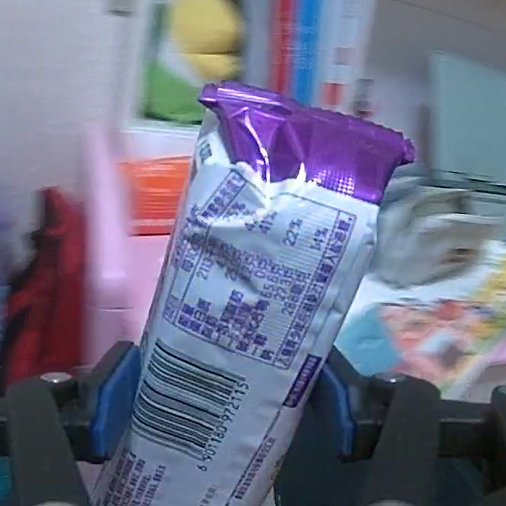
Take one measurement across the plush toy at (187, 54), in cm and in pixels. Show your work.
Real size ≈ 11.5 cm
Edge pixels: (153, 49), (241, 62)
Apparent size = √((241 - 153)² + (62 - 49)²) = 89 px
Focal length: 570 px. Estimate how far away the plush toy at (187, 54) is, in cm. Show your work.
Distance from the camera = focal length × real size / apparent size = 570 × 11.5 / 89 = 73.7 cm
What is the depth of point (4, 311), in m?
0.796
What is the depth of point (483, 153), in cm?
87.7
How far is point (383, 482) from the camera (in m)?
0.061
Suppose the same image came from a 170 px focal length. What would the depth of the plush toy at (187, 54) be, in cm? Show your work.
Distance from the camera = focal length × real size / apparent size = 170 × 11.5 / 89 = 22.0 cm
